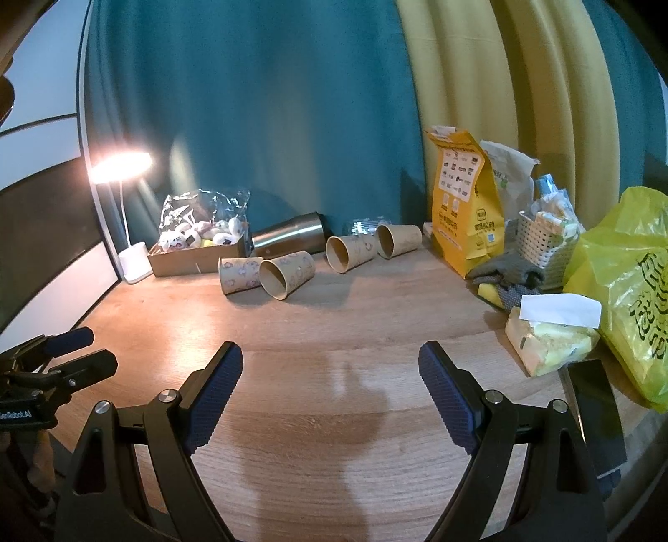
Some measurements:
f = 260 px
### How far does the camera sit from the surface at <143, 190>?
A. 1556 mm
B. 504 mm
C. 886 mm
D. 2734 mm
B

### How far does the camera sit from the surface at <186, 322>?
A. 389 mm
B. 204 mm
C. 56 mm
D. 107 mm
A

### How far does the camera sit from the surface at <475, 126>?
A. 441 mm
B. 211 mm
A

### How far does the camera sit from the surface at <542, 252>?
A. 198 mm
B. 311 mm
B

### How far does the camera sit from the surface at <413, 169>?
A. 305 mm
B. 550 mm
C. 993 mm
B

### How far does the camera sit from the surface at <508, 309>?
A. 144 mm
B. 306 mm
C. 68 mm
B

